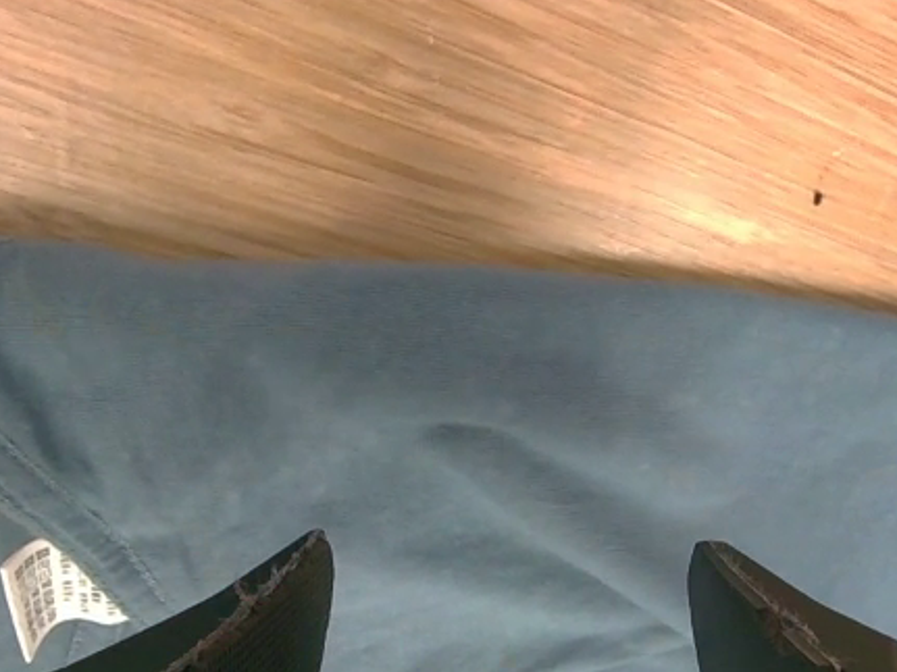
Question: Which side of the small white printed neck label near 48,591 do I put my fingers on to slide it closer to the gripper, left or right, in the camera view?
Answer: left

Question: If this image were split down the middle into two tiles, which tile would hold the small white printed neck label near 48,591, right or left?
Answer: left

